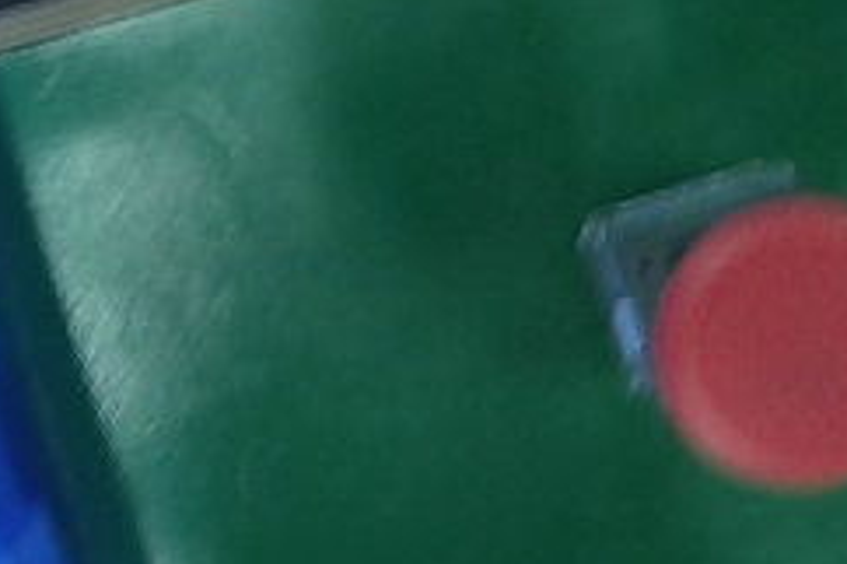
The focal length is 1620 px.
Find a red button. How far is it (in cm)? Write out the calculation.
Position in the image: (799, 324)
Edges: (801, 197), (801, 488)
Size in the image = 488 - 197 = 291 px
Physical size ≈ 4.3 cm
Distance from the camera = focal length * physical size / size in the image = 1620 * 4.3 / 291 = 23.9 cm
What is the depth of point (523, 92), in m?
0.283
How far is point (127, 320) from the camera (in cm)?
28.7
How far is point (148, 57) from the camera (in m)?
0.282
